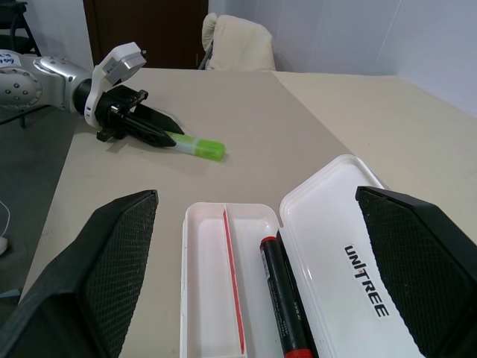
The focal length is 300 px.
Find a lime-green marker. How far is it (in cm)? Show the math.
Pixel: (204, 148)
Edges: (176, 142), (224, 152)
Apparent size = √((224 - 176)² + (152 - 142)²) = 49 px
Actual size ≈ 6.5 cm
Depth = focal length · actual size / apparent size = 300 · 6.5 / 49 = 39.8 cm
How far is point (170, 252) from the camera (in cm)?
26.4
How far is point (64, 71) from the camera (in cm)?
36.5
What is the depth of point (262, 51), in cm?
106.4
